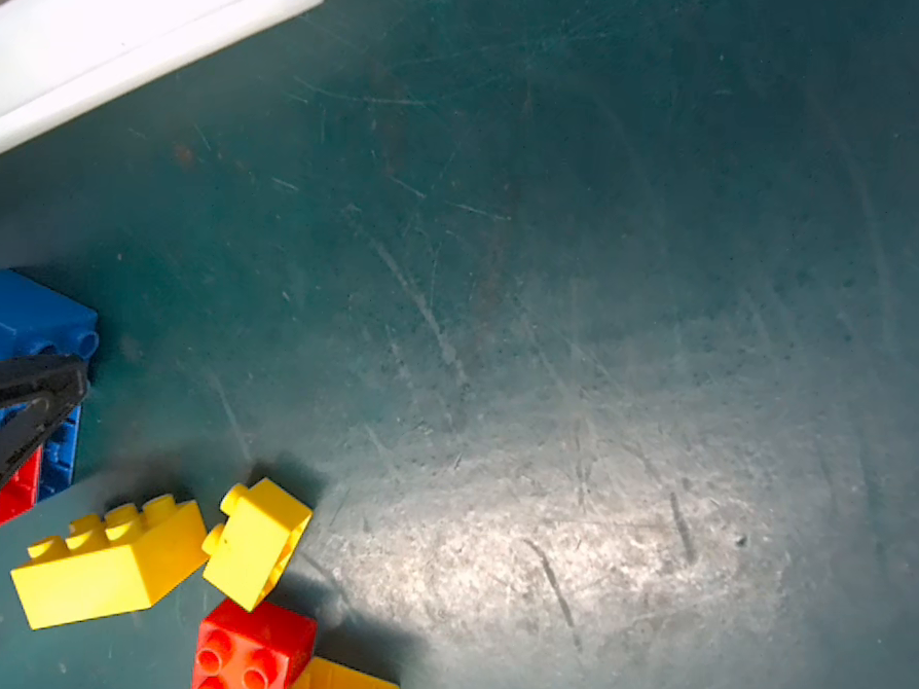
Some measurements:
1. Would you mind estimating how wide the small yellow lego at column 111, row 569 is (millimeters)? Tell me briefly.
Measured across, the small yellow lego at column 111, row 569 comes to 30mm.
